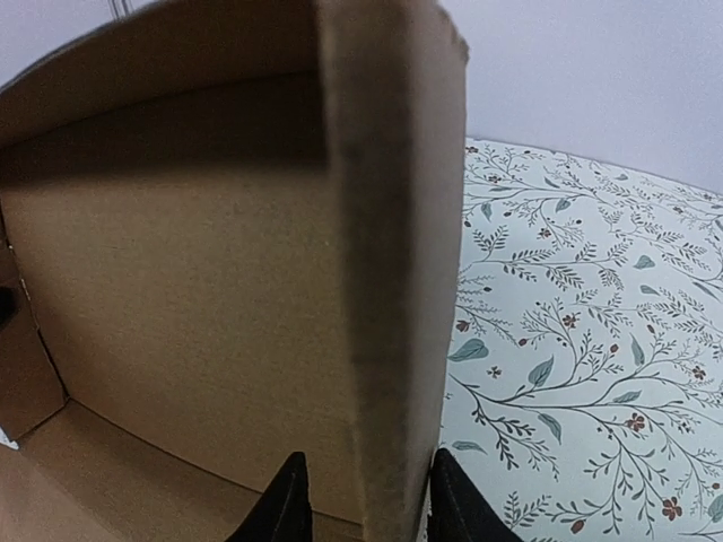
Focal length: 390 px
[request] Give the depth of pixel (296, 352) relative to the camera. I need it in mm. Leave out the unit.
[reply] 126
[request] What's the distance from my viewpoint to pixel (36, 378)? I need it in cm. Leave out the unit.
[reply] 18.8
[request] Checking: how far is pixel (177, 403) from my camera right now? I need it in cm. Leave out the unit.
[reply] 16.0
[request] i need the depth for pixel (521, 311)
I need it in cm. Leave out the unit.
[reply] 31.4
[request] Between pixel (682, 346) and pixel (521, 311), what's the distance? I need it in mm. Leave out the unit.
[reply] 166
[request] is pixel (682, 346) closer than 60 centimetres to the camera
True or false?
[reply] true
